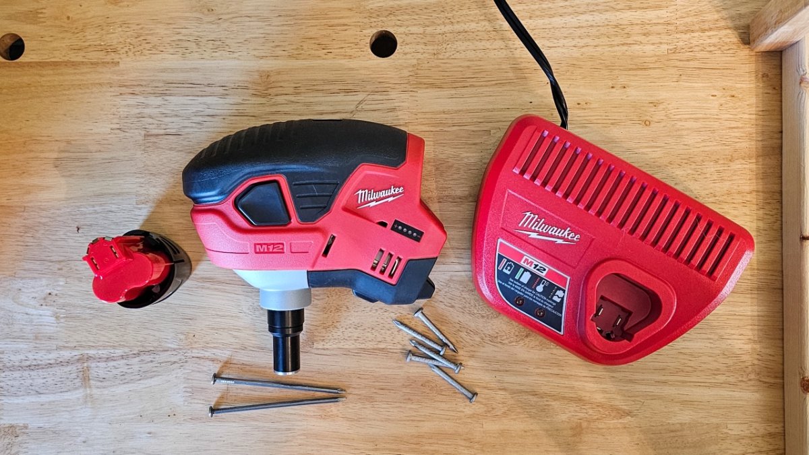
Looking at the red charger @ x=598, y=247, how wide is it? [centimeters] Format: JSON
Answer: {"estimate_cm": 16}
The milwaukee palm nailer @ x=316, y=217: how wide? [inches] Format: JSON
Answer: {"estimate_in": 6}
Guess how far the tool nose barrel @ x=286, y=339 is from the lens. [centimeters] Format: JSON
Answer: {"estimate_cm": 38}
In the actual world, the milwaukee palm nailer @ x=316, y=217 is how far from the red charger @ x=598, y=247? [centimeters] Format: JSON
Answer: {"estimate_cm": 17}
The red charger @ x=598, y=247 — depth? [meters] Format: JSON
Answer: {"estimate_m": 0.36}
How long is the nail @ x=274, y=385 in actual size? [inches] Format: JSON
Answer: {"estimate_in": 4}
